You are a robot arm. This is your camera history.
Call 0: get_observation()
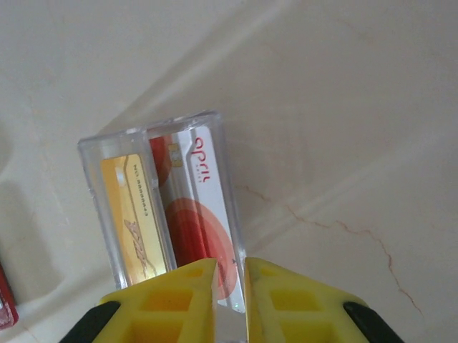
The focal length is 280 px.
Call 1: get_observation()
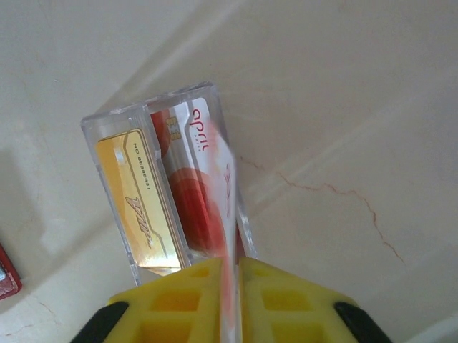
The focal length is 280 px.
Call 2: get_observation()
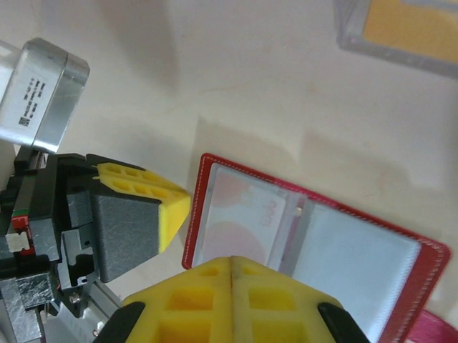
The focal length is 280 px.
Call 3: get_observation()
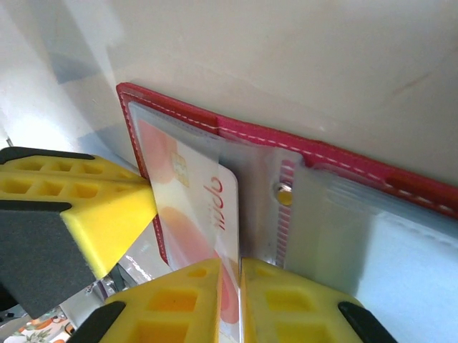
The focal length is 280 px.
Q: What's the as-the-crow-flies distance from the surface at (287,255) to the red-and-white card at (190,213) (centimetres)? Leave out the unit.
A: 4
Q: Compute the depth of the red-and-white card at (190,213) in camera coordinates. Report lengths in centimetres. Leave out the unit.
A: 11
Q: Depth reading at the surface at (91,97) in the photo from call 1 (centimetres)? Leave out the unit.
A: 17
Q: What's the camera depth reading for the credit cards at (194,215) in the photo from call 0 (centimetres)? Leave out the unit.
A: 13
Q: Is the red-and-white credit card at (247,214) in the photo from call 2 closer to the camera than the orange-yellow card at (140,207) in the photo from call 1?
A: No.
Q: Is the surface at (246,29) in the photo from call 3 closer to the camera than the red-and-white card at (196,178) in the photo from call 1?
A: Yes.
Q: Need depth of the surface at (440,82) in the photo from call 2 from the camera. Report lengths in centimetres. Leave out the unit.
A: 13
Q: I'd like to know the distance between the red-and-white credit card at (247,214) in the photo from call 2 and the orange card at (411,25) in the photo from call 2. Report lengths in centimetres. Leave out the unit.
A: 14
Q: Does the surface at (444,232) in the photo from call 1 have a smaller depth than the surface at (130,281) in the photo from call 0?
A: No.
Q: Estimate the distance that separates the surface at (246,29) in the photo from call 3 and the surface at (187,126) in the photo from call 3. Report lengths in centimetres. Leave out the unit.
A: 4
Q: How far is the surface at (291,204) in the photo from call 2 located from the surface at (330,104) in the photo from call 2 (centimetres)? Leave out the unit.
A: 6
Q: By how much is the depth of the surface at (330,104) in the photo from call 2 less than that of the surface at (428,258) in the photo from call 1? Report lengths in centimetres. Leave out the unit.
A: 5
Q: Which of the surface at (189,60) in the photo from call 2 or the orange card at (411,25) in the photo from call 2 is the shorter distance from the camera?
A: orange card at (411,25) in the photo from call 2
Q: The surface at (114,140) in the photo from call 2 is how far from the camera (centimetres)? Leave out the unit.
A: 27
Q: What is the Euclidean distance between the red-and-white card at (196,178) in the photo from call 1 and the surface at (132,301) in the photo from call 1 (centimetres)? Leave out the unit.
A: 8
